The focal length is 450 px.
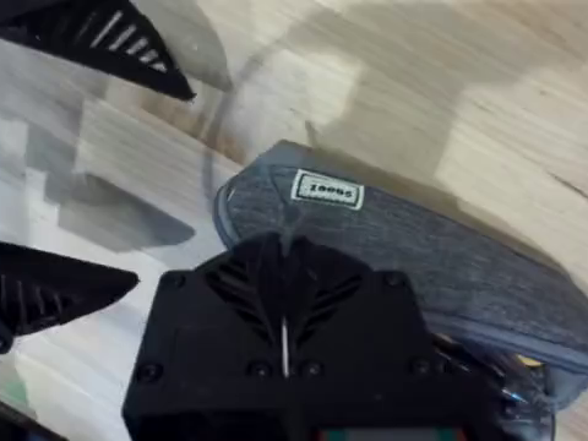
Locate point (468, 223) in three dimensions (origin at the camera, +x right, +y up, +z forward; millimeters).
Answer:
(106, -2, 276)

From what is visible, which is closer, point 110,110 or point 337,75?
point 337,75

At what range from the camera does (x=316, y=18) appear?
0.251 metres

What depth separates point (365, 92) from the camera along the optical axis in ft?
0.854

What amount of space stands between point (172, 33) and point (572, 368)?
0.894 ft

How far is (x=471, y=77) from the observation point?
251 mm

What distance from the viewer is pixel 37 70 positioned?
281 millimetres

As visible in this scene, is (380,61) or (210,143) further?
(210,143)

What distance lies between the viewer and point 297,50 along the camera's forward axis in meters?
0.258

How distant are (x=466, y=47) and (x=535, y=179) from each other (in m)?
0.086

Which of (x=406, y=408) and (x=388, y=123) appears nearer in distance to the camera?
(x=406, y=408)

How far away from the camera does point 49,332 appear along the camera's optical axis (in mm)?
345

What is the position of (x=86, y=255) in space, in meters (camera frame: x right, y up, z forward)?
(-0.150, -0.025, 0.319)

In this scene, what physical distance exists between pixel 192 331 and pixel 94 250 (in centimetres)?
22.5

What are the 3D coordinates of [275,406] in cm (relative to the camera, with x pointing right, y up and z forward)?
(-0.4, -4.2, 10.2)

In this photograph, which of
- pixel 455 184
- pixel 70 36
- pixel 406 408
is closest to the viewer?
pixel 406 408

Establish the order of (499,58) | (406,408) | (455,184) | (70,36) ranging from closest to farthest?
1. (406,408)
2. (70,36)
3. (499,58)
4. (455,184)

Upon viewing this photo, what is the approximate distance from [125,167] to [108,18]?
124 millimetres

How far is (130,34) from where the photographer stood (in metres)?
0.192

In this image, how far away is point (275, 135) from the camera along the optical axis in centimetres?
27.5

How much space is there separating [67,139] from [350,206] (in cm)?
19.5

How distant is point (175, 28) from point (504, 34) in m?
0.184

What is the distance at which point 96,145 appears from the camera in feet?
0.957
